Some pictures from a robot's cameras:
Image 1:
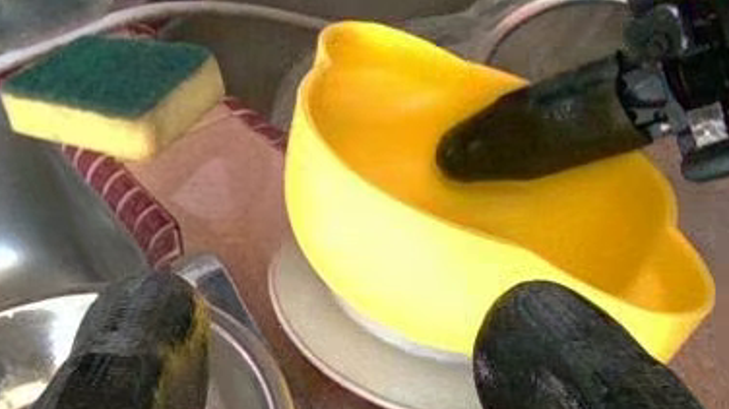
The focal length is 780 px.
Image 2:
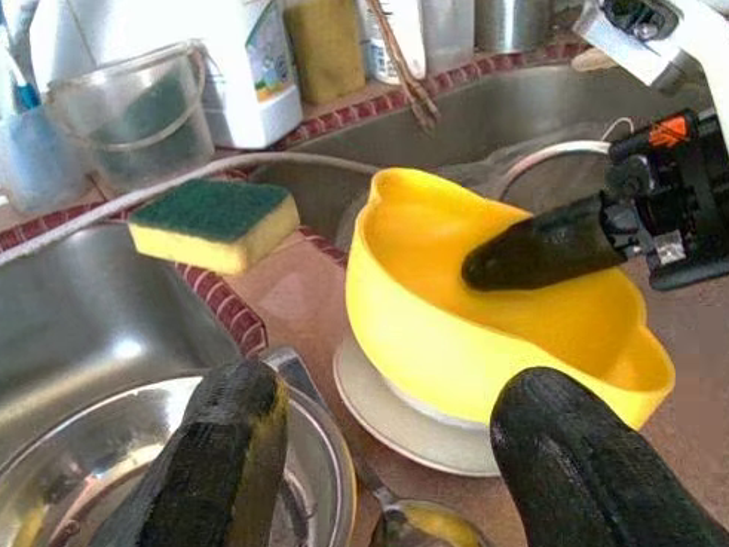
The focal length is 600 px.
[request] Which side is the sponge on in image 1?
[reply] Left
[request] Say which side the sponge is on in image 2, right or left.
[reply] Left
